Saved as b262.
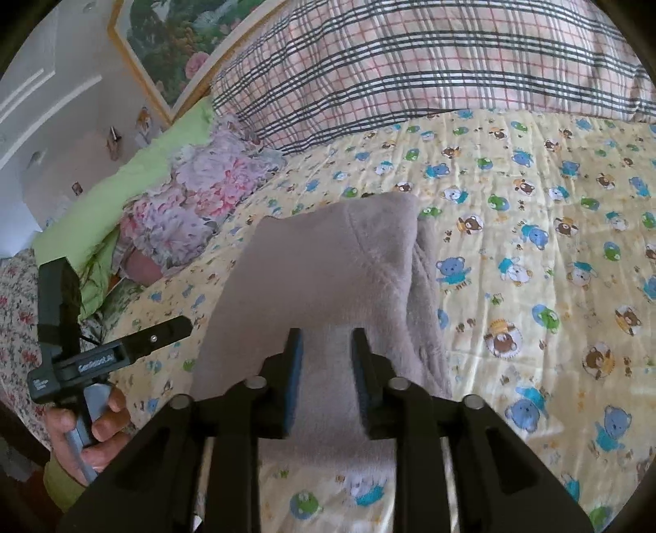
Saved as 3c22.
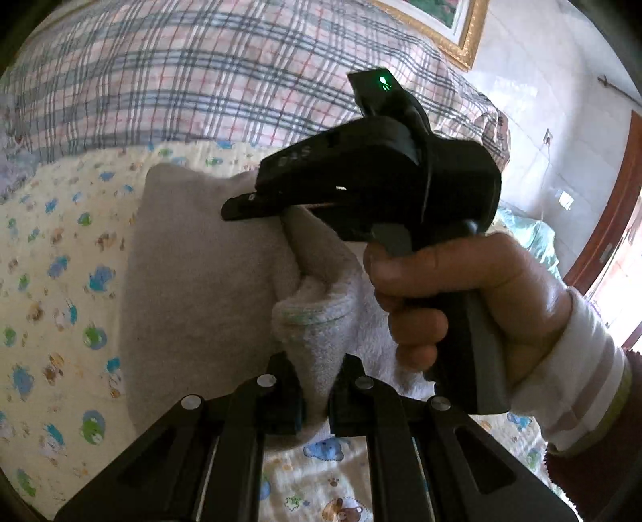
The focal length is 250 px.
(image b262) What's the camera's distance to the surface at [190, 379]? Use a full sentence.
The surface at [190, 379] has a depth from the camera of 26.0 cm.
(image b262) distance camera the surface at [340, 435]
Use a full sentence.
Looking through the camera, the surface at [340, 435] is about 12.4 cm away.
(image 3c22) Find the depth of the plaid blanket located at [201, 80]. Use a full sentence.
The scene depth at the plaid blanket located at [201, 80] is 29.3 cm.
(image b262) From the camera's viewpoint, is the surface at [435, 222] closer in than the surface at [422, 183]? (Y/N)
Y
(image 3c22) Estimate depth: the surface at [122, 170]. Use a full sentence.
The surface at [122, 170] appears at a camera distance of 26.7 cm.
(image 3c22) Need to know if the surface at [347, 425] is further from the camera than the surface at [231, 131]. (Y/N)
N
